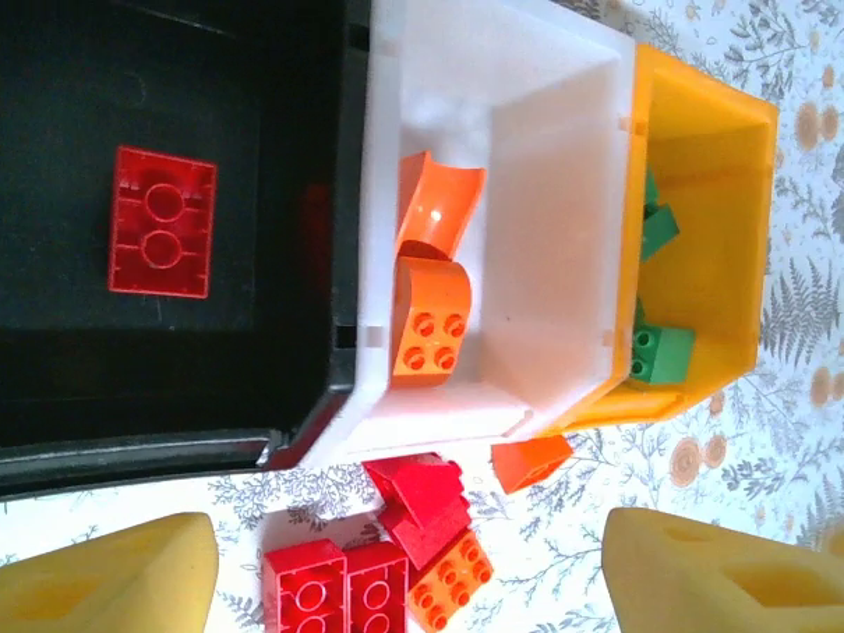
To slide the yellow-orange bin near (706,135) away from the centre of the photo, which side of it should you push on, left or right?
(A) left
(B) right
Answer:
A
Is the claim 'the yellow-orange bin near (706,135) is not on the right side of the photo' correct?
(A) no
(B) yes
Answer:
A
Would the orange brick near (445,589) have to move rightward in the image to sit directly above or below the red lego near (163,194)?
(A) yes
(B) no
Answer:
B
If the orange brick near (445,589) drifted to the right in the image and the red lego near (163,194) didn't move, would the two get closer horizontally?
(A) no
(B) yes
Answer:
A
Is it correct to say that the red lego near (163,194) sits nearer to the camera than the orange brick near (445,589)?
(A) yes
(B) no
Answer:
A
